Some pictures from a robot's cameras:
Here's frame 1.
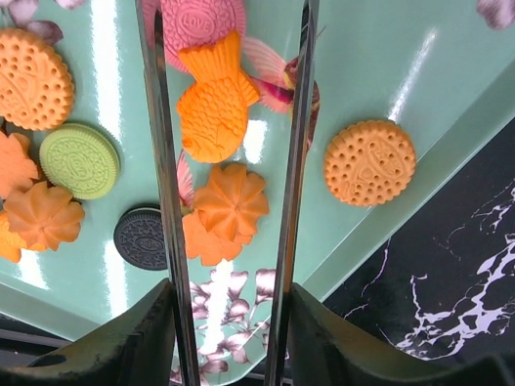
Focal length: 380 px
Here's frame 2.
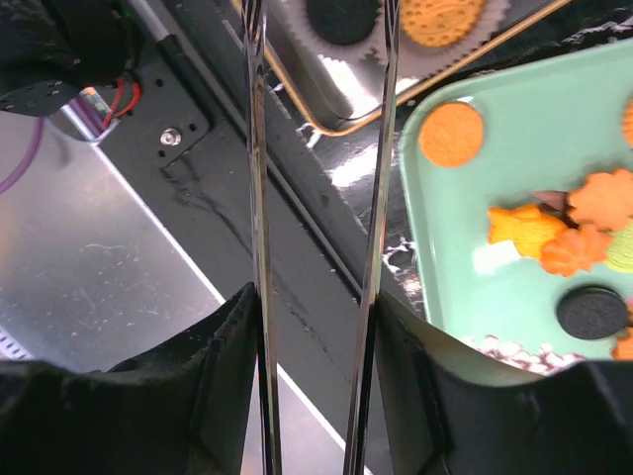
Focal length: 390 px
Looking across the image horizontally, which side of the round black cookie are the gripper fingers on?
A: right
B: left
B
